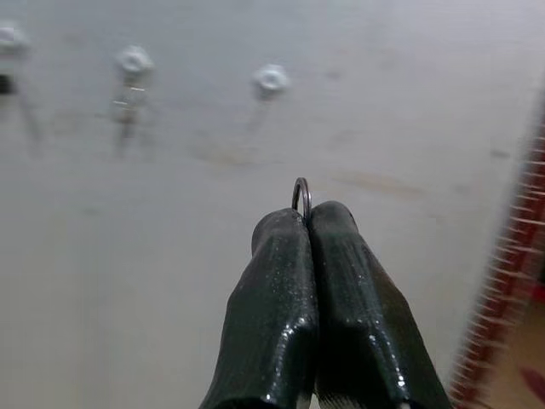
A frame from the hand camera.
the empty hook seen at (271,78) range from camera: 586 mm
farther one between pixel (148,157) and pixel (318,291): Pixel (148,157)
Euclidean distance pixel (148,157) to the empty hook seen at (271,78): 262 mm
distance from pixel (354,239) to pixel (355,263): 8 mm
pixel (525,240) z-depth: 630 mm
